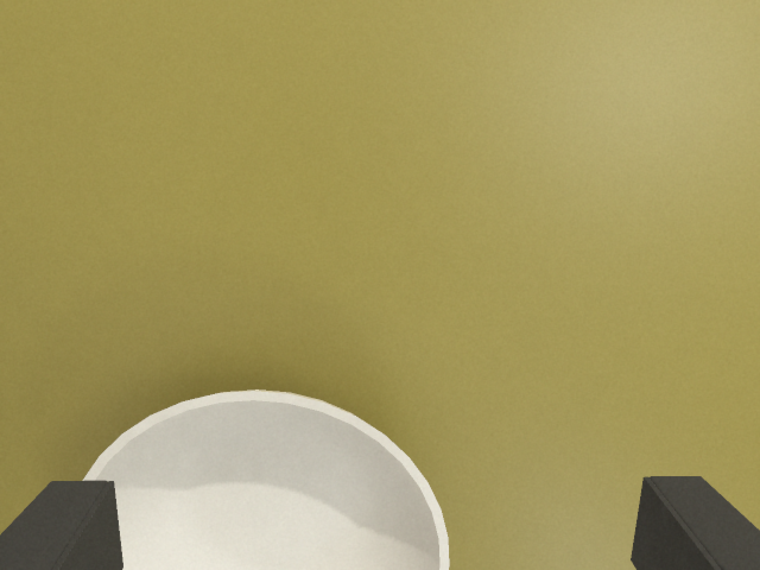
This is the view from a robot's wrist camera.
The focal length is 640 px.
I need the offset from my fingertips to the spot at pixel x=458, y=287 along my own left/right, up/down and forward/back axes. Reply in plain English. To get to the spot at pixel x=458, y=287: 3.1 cm right, 0.7 cm up and 11.2 cm forward.
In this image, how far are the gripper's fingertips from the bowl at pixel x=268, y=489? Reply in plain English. It measures 13.2 cm.
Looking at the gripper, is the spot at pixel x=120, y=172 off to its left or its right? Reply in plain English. The spot at pixel x=120, y=172? left.
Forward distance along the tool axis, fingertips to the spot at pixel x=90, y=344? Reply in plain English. Still 11.4 cm.
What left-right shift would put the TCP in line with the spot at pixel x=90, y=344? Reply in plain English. Best guess: 9.3 cm left.
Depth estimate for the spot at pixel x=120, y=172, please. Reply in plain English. That's 20.0 cm.
